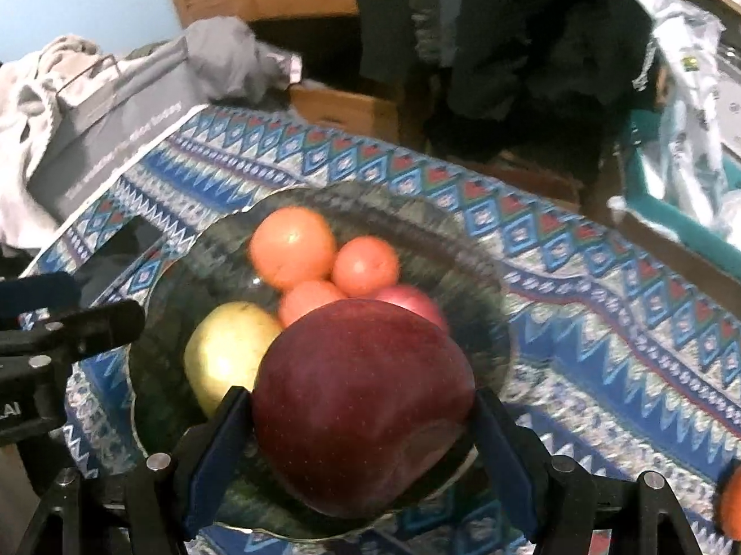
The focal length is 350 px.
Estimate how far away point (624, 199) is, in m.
0.35
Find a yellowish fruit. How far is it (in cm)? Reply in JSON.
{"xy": [226, 349], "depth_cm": 18.0}
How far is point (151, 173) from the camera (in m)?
0.37
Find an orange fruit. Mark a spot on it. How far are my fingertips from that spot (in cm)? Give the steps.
Where the fingertips would meet: pixel (363, 399), depth ≈ 12.9 cm
Orange fruit: pixel (294, 245), depth ≈ 22.8 cm
Ahead = object depth - fingertip depth = 22.8 - 12.9 = 9.9 cm
Right of the fingertips ≈ -4.5 cm
Down from the fingertips ≈ -7.6 cm
Straight-line distance = √(ahead² + right² + down²) = √(9.9² + (-4.5)² + (-7.6)²) = 13.3 cm
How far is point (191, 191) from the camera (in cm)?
35.4
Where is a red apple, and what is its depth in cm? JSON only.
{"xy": [363, 392], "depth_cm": 8.9}
